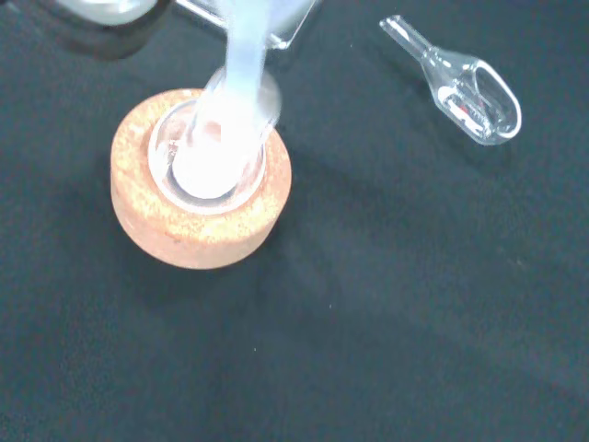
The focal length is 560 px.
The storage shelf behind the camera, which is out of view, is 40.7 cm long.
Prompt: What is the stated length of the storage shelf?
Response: 40.7 cm

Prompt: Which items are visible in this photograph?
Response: A ring-shaped cork stand holding a clear glass vessel, a clear scoop-like glass piece, and part of a clear, straight-edged object are visible.

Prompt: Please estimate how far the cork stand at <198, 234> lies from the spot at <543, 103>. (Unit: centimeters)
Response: 26.2

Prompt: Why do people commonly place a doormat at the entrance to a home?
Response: A doormat allows people to wipe dirt and moisture from their shoes before entering.

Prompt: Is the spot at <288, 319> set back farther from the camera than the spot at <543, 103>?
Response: no

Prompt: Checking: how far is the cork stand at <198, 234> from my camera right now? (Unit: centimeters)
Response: 22.9

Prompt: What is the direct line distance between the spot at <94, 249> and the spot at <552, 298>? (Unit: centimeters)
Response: 23.5

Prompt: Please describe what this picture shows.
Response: The picture shows a clear glass vessel resting in a round cork stand on a dark surface, with a bright, blurred pale object above it and a clear scoop-like glass piece nearby.

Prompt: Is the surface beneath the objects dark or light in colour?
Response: The surface is dark.

